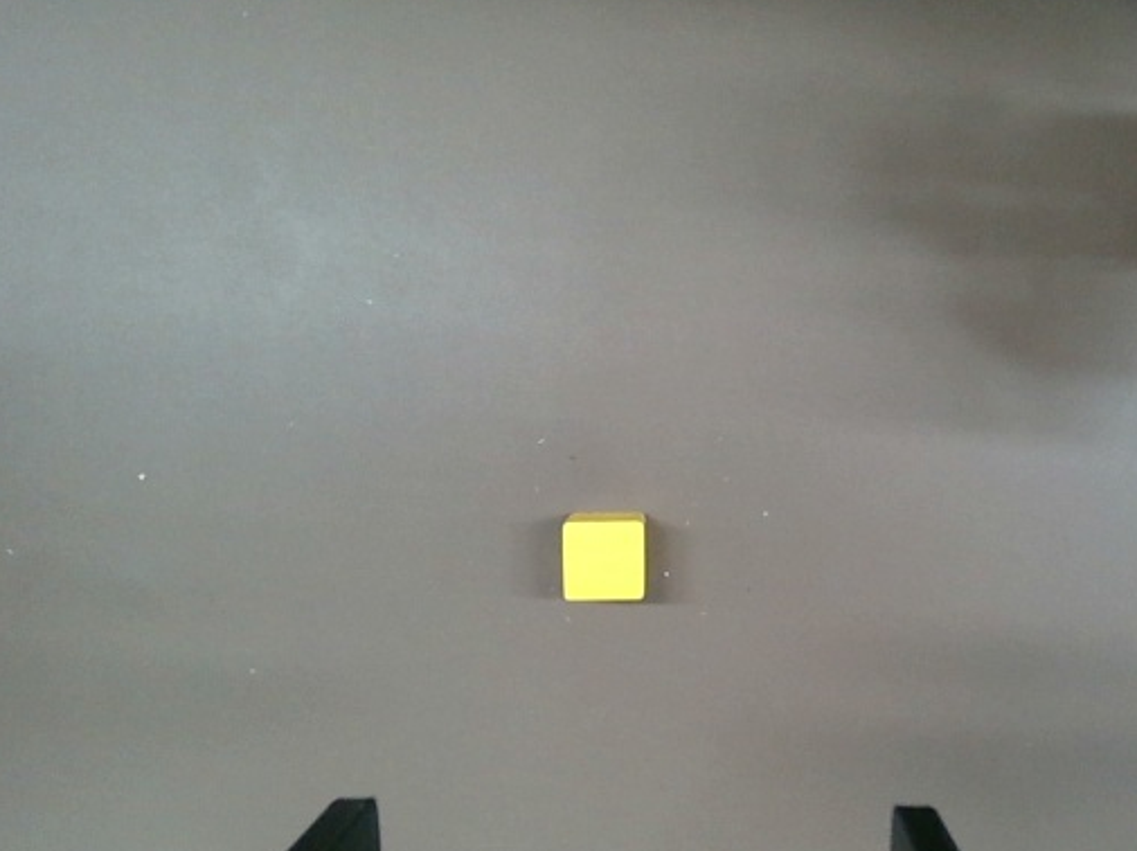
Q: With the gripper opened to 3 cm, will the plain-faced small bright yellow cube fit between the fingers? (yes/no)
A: No.
